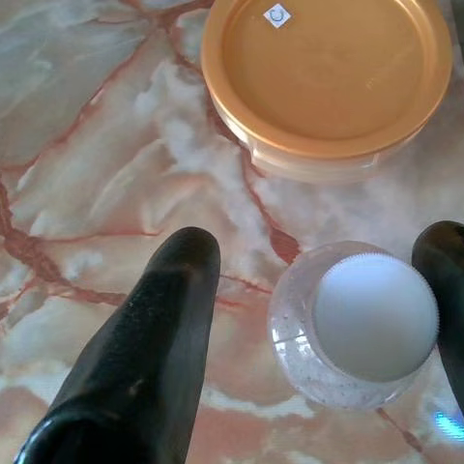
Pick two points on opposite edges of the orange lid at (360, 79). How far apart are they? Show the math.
Real size ≈ 12.2 cm
Edges: (206, 79), (448, 79)
Apparent size = 448 − 206 = 242 px
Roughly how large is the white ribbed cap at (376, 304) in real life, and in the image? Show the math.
Real size ≈ 2.6 cm
Edges: (376, 253), (376, 381)
Apparent size = 381 − 253 = 128 px
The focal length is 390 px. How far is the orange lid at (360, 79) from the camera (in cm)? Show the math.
Depth = focal length × real size ÷ apparent size = 390 × 12.2 ÷ 242 = 19.7 cm
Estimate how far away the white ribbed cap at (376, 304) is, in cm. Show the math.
Depth = focal length × real size ÷ apparent size = 390 × 2.6 ÷ 128 = 7.9 cm
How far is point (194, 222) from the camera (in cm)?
23.3
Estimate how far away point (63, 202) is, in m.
0.235
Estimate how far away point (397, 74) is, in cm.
20.4
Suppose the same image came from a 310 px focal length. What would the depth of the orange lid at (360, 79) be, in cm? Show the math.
Depth = focal length × real size ÷ apparent size = 310 × 12.2 ÷ 242 = 15.6 cm
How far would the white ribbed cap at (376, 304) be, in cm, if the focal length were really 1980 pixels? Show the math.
Depth = focal length × real size ÷ apparent size = 1980 × 2.6 ÷ 128 = 40.2 cm
